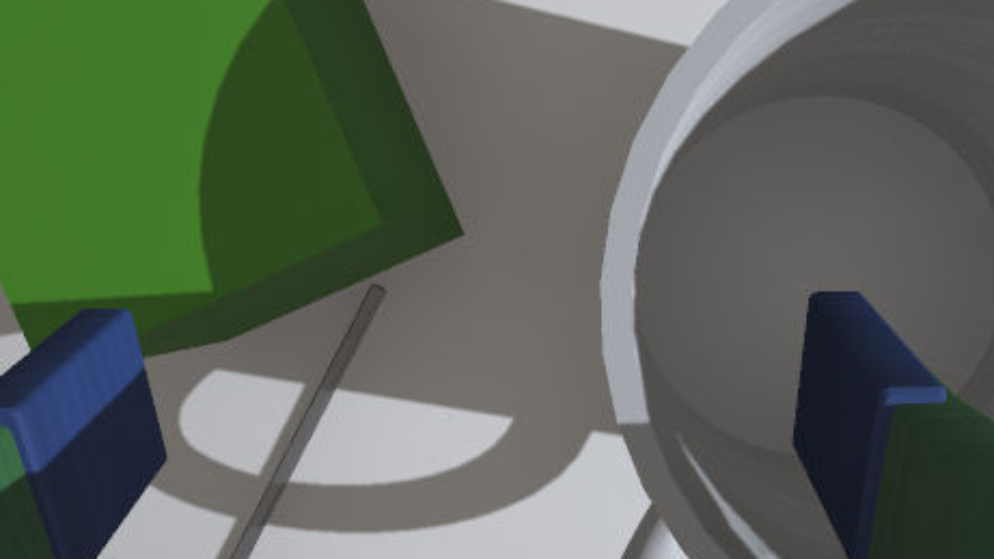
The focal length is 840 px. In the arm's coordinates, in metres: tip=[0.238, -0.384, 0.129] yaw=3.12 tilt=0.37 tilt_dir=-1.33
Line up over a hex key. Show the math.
Hex key: at (283, 478)
Going straight down, the gripper lands at: (542, 327)
Offset right in the picture ~ -0.058 m
Offset up in the picture ~ -0.032 m
Picture right, in the arm's axes = (cos(yaw), sin(yaw)) = (cos(3.12), sin(3.12)) = (-1.000, 0.022)
Picture up, in the arm's axes = (-sin(yaw), cos(yaw)) = (-0.022, -1.000)
Move = offset right * picture right + offset up * picture up = -0.058 * (-1.000, 0.022) + (-0.032) * (-0.022, -1.000) = (0.059, 0.031) m
New position = tip + move = (0.238, -0.384) + (0.059, 0.031) = (0.297, -0.353) m
Length of the move = sqrt(0.059**2 + 0.031**2) = 0.067 m
Lined up before moving (within 0.02 m)? 0.067 >= 0.02, so no
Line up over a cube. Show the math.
Cube: at (175, 117)
Going straight down, the gripper lands at: (542, 327)
Offset right in the picture ~ -0.048 m
Offset up in the picture ~ 0.038 m
Picture right, in the arm's axes = (cos(yaw), sin(yaw)) = (cos(3.12), sin(3.12)) = (-1.000, 0.022)
Picture up, in the arm's axes = (-sin(yaw), cos(yaw)) = (-0.022, -1.000)
Move = offset right * picture right + offset up * picture up = -0.048 * (-1.000, 0.022) + 0.038 * (-0.022, -1.000) = (0.047, -0.039) m
New position = tip + move = (0.238, -0.384) + (0.047, -0.039) = (0.285, -0.423) m
Length of the move = sqrt(0.047**2 + (-0.039)**2) = 0.061 m
Lined up before moving (within 0.02 m)? 0.061 >= 0.02, so no
